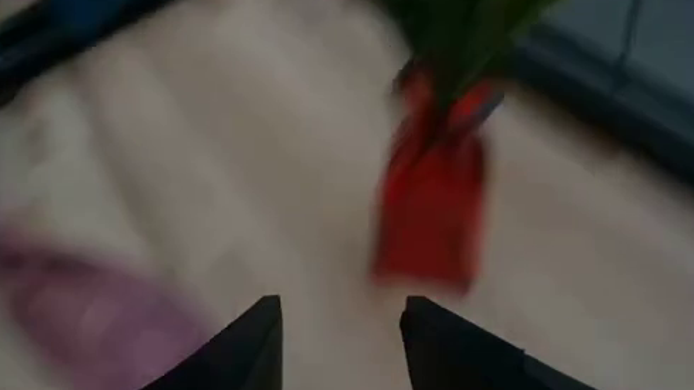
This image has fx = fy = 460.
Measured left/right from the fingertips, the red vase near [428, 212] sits 0.04 metres to the right.
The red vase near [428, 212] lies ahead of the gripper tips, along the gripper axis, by 0.08 metres.
